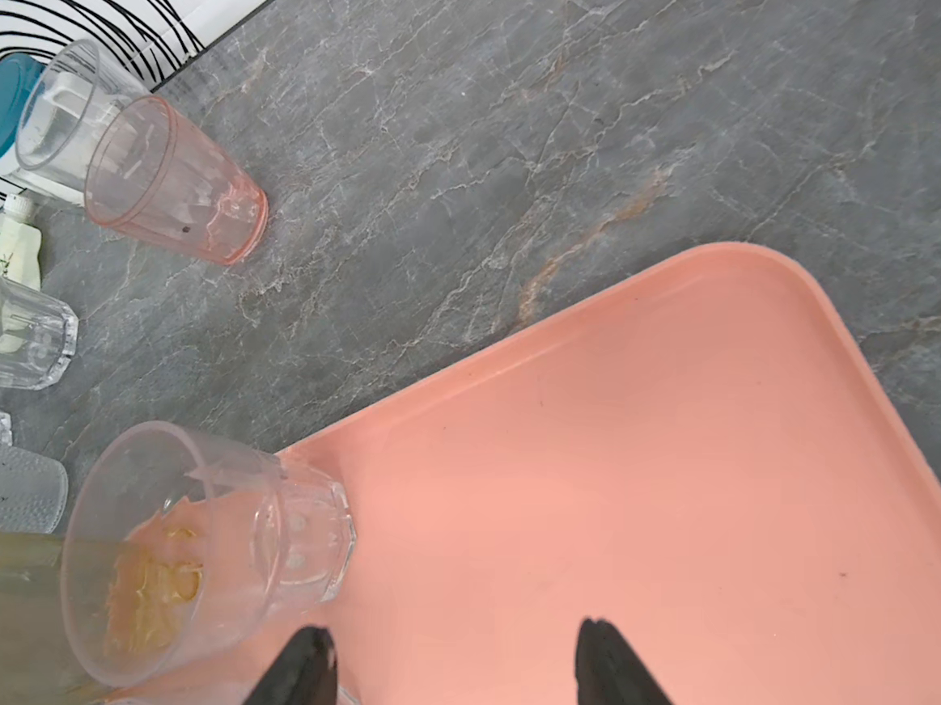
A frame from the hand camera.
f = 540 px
(1) After going 0.05 m forward, am I still short of the salmon-pink tray at (x=666, y=469)?
Solution: yes
(2) How far should you strafe to line up with the salmon-pink tray at (x=666, y=469)? In metres, please. Reply in plain English.
Solution: Approximately 0.082 m to the right.
